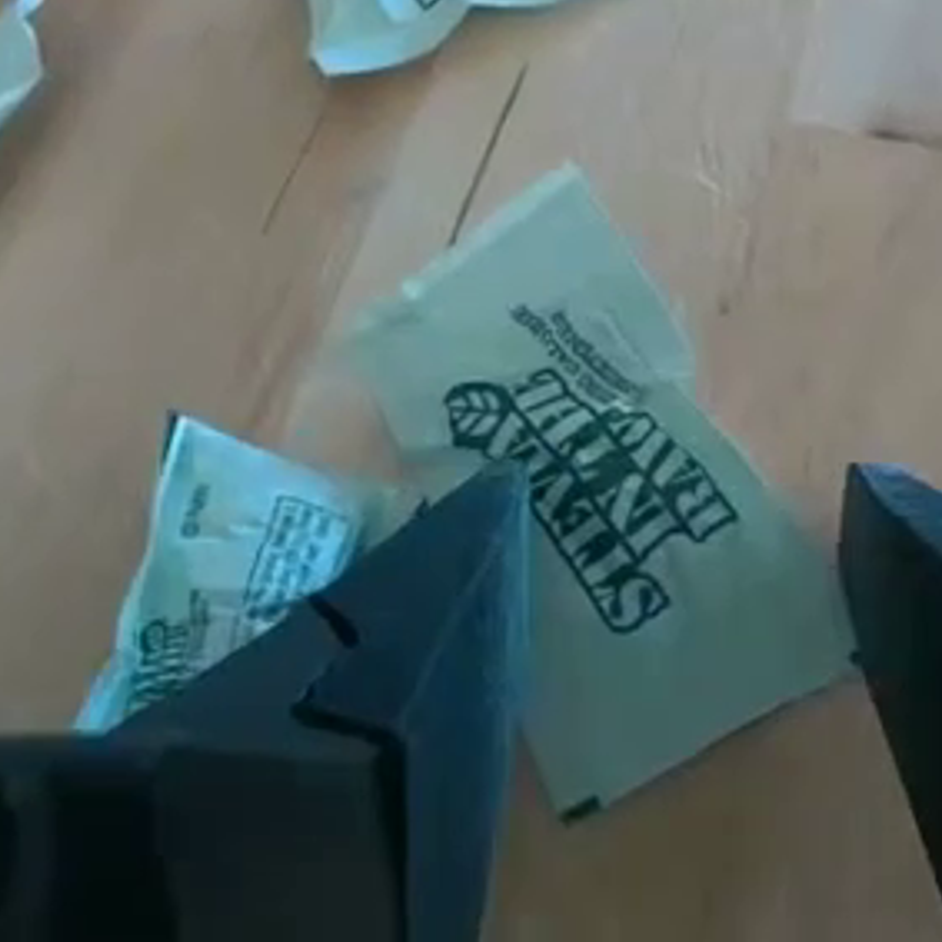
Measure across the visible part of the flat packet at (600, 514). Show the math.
Real size: about 6.1 cm
Edge pixels: (454, 247), (723, 737)
Size in the image = sqrt((723 - 454)^2 + (737 - 247)^2) = 559 px
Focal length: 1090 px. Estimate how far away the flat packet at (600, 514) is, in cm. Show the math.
Depth = focal length * real size / size in the image = 1090 * 6.1 / 559 = 11.9 cm
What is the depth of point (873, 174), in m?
0.129
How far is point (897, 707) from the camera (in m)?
0.093
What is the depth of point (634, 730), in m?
0.102
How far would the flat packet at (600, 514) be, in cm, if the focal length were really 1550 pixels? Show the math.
Depth = focal length * real size / size in the image = 1550 * 6.1 / 559 = 16.9 cm
